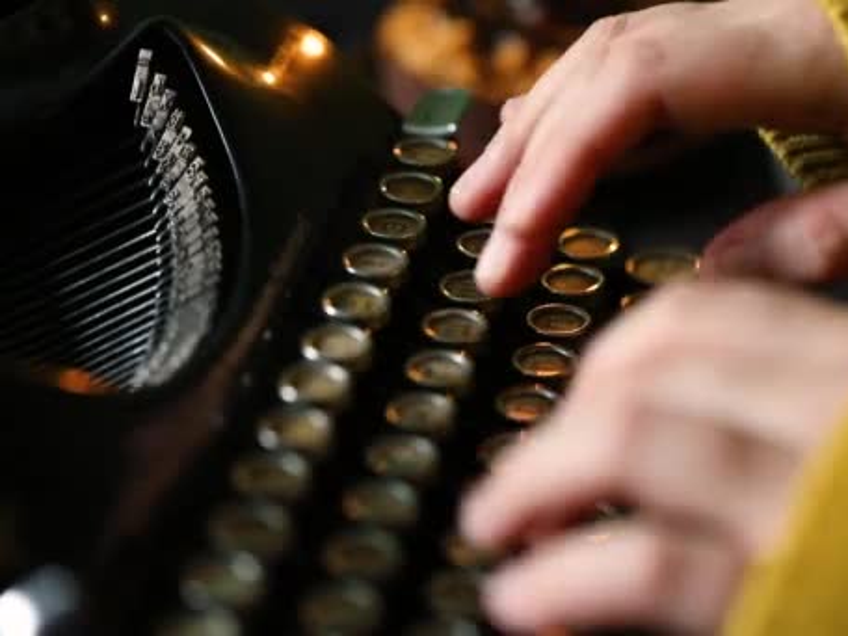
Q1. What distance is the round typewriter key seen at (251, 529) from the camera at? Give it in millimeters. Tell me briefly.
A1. Estimated at 392 millimeters.

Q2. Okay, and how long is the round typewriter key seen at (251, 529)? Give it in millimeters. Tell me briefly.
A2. 15 millimeters or so.

